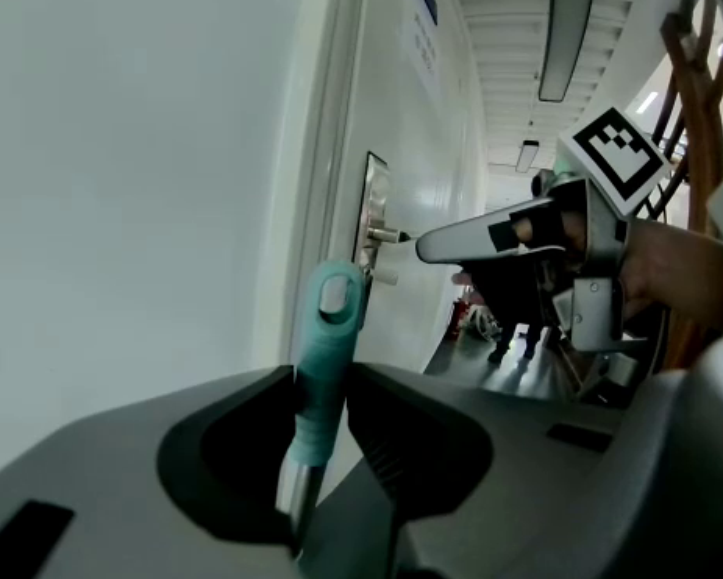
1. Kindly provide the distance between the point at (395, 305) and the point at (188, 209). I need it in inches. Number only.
22.2
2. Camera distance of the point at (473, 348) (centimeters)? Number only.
245.3
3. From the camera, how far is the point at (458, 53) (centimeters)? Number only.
77.0
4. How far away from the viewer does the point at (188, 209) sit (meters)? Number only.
0.141
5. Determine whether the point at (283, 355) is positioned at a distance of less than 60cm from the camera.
Yes
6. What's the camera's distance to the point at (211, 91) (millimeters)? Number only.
118
